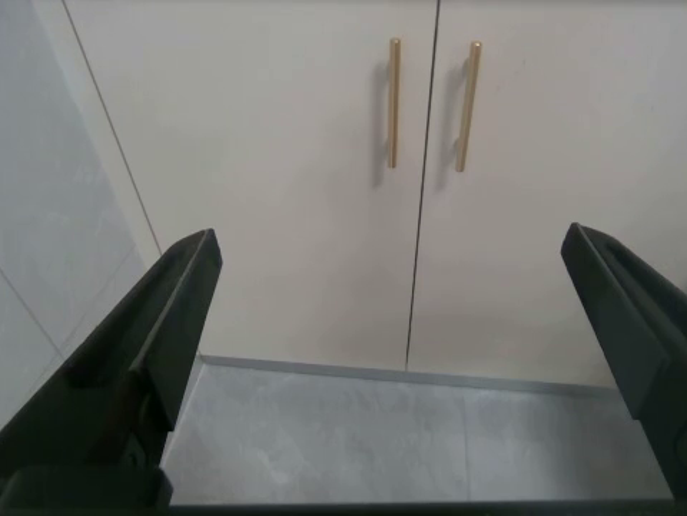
- distance from camera to the cabinet doors @ (x=504, y=201) (millimetres)? Answer in JSON.
- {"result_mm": 588}
